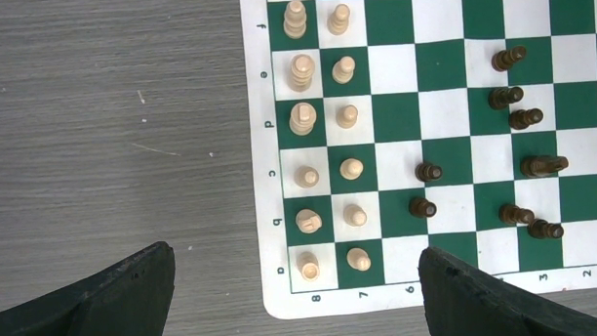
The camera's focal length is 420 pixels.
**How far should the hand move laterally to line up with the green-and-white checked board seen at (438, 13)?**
10.8cm to the right

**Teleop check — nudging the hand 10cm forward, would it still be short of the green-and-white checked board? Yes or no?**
Yes

